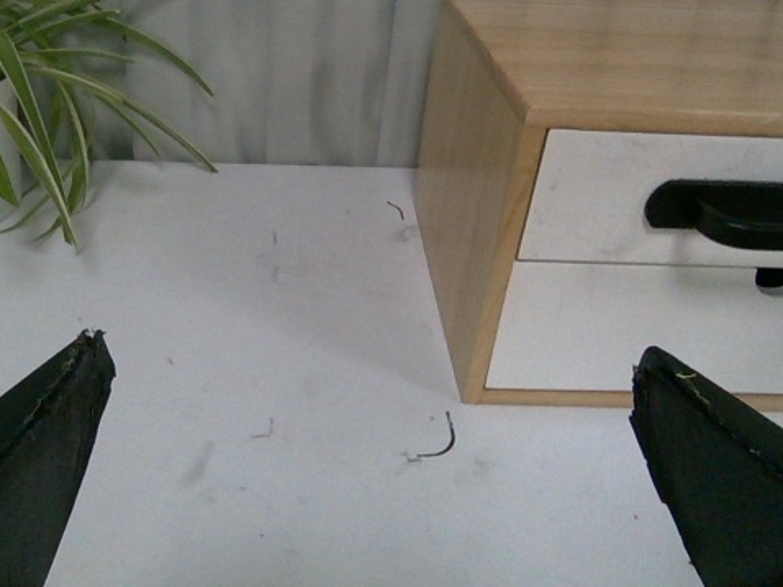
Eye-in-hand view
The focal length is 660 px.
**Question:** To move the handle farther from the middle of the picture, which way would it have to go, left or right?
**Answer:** right

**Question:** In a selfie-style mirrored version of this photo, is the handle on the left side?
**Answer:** yes

